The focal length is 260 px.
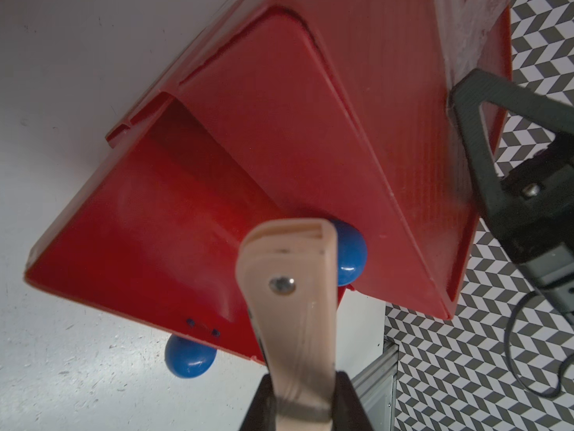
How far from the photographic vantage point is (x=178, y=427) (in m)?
0.278

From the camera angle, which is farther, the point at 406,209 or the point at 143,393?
the point at 143,393

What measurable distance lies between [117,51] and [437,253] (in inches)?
10.76

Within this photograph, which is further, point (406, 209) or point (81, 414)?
point (81, 414)

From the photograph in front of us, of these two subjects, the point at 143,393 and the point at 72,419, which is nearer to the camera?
the point at 72,419

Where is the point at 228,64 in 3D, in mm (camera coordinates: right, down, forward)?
(-18, -44, 83)

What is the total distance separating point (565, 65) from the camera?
0.436m

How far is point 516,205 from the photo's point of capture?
144mm

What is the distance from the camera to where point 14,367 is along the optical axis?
18.5cm

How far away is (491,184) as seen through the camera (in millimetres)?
148

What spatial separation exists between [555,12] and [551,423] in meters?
0.650

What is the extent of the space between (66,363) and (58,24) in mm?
239

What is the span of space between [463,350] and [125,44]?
0.721 m

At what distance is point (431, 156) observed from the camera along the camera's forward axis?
129mm

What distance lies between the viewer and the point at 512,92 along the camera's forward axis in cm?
13.6

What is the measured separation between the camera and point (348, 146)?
0.092 m

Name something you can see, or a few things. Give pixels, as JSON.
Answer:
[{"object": "open drawer", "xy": [153, 237]}, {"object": "peach knife", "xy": [289, 303]}]

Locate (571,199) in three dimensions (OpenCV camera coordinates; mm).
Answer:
(144, -8, 134)
